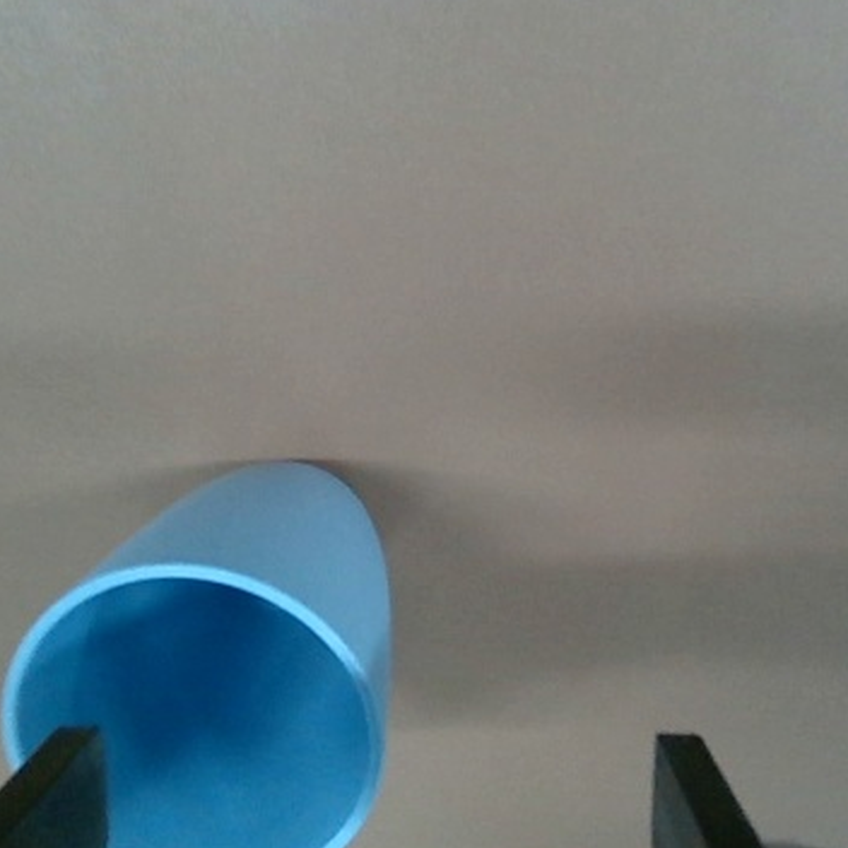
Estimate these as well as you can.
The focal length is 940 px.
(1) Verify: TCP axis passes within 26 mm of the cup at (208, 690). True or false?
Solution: False
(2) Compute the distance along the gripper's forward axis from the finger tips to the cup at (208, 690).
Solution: 8.7 cm
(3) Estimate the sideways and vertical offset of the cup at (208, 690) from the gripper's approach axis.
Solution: Left: 5.4 cm; down: 2.5 cm
